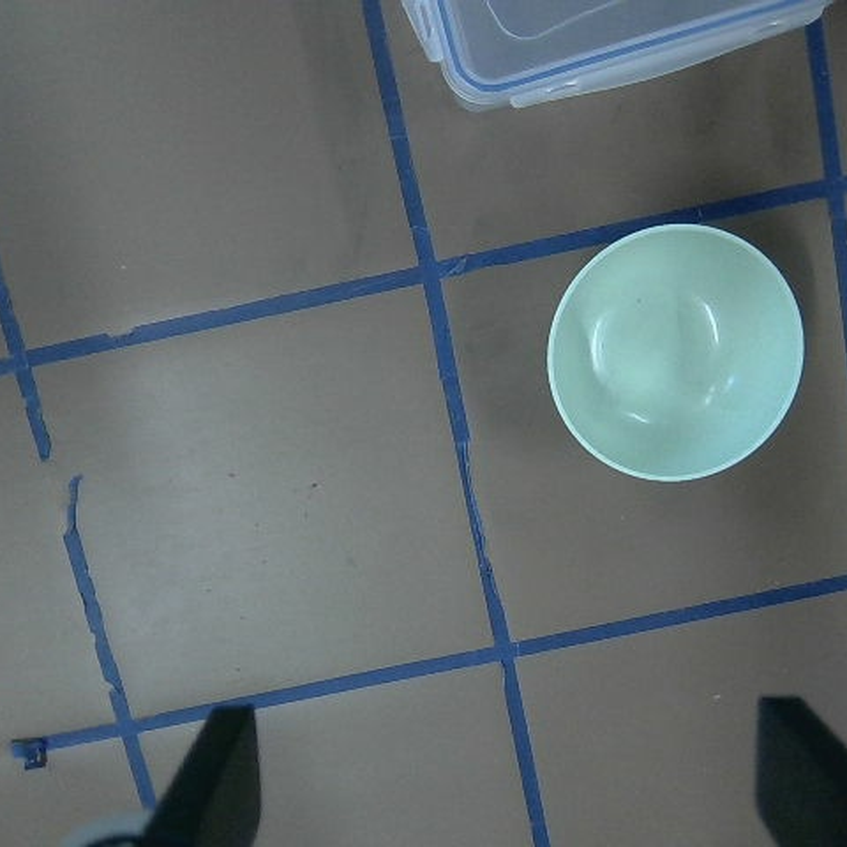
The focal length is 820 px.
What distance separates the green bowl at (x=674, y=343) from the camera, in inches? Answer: 19.0 in
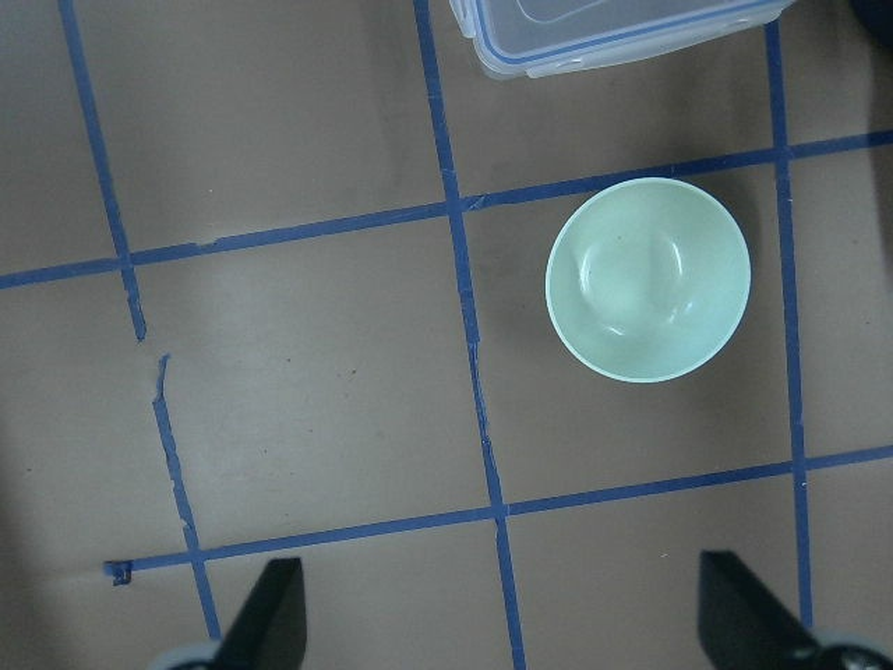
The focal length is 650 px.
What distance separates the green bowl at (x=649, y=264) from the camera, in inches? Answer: 18.8 in
